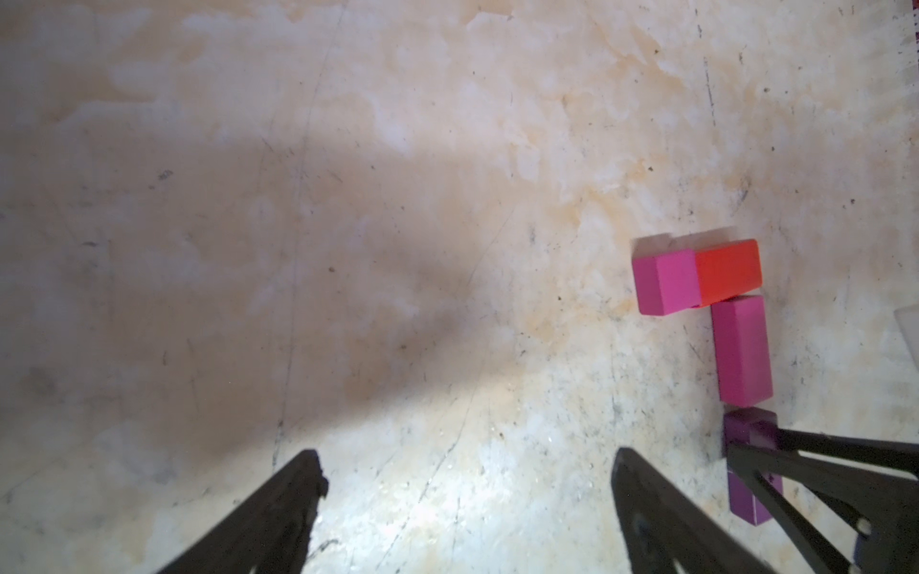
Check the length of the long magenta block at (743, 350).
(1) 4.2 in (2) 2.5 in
(2) 2.5 in

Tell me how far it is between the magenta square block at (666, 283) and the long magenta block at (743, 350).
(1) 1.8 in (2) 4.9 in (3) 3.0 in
(3) 3.0 in

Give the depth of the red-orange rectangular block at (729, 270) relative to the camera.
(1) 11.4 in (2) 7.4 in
(2) 7.4 in

